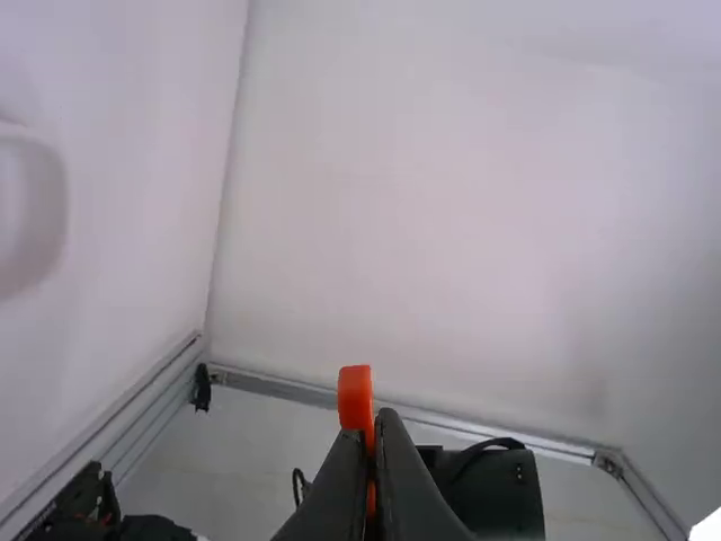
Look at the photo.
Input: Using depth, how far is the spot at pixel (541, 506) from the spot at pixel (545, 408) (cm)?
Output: 83.3
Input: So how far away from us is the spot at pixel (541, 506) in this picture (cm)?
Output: 25.1
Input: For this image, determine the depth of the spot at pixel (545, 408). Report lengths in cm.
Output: 100.6
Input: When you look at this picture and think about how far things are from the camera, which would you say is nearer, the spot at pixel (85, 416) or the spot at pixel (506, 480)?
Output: spot at pixel (506, 480)
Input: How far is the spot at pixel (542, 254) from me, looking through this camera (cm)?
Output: 92.5
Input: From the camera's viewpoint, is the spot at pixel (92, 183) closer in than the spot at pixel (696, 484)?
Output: yes
